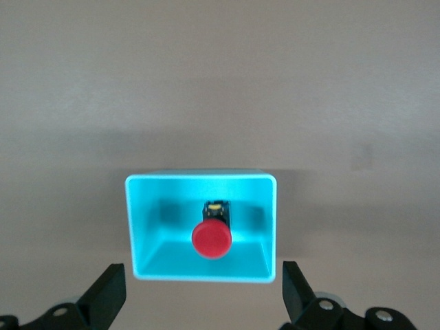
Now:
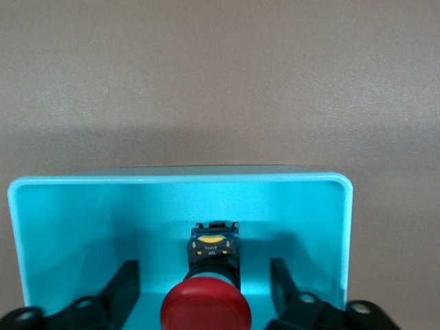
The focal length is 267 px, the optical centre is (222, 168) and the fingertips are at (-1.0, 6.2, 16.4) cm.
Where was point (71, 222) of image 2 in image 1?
[144, 198]
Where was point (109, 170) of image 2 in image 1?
[164, 171]
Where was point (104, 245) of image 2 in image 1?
[156, 212]
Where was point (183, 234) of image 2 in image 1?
[200, 207]
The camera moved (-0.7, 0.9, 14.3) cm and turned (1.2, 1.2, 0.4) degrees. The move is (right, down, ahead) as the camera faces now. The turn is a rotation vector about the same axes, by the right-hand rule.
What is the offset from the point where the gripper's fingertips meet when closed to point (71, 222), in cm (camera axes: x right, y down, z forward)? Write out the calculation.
Same point in image 1: (144, 198)
Lens distortion: small
Corrected for the turn = (144, 198) rotated by (-1.2, -1.2, -0.4) degrees = (138, 204)
Parallax in x = 138 - 71 = 67 px
Pixels from centre = 138 - 222 = -84 px
Depth = (focal length * move right - pixels from centre * move ahead) / parallax = (267 * (-0.7) - (-84) * 14.3) / 67 = (-186.9 - (-1201.2)) / 67 = 1014.3 / 67 = 15.1 cm
Right of the camera = (x - centre x) * depth / focal length = (71 - 222) * 15.1 / 267 = -8.5 cm
Down from the camera = (y - centre y) * depth / focal length = (222 - 168) * 15.1 / 267 = 3.1 cm
Offset = (right, down, depth) - fingertips = (-8.5, 3.1, 15.1) - (-1.0, 6.2, 16.4) = (-7.5, -3.1, -1.3) cm
Would the fingertips close on that exact spot? no
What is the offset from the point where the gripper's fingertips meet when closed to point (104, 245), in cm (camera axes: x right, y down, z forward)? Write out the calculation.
Same point in image 1: (156, 212)
Lens distortion: small
Corrected for the turn = (156, 212) rotated by (-1.2, -1.2, -0.4) degrees = (150, 219)
Parallax in x = 150 - 104 = 46 px
Pixels from centre = 150 - 222 = -72 px
Depth = (focal length * move right - pixels from centre * move ahead) / parallax = (267 * (-0.7) - (-72) * 14.3) / 46 = (-186.9 - (-1029.6)) / 46 = 842.7 / 46 = 18.3 cm
Right of the camera = (x - centre x) * depth / focal length = (104 - 222) * 18.3 / 267 = -8.1 cm
Down from the camera = (y - centre y) * depth / focal length = (245 - 168) * 18.3 / 267 = 5.3 cm
Offset = (right, down, depth) - fingertips = (-8.1, 5.3, 18.3) - (-1.0, 6.2, 16.4) = (-7.1, -0.9, 1.9) cm
Would the fingertips close on that exact spot? no
